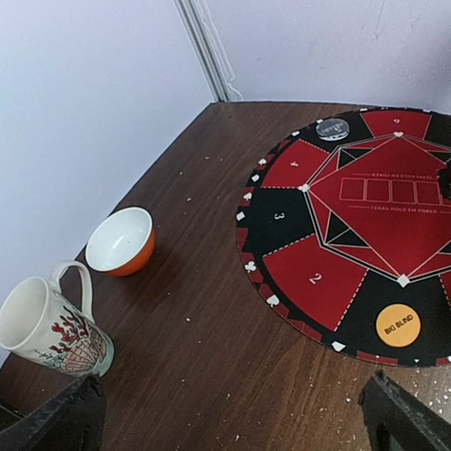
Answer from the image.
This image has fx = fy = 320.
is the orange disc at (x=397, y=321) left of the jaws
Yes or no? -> no
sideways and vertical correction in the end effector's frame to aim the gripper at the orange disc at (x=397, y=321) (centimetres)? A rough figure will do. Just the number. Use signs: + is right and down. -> 17, 12
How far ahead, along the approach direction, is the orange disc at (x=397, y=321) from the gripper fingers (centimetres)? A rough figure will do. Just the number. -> 17
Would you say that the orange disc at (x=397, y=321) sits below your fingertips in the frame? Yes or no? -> no
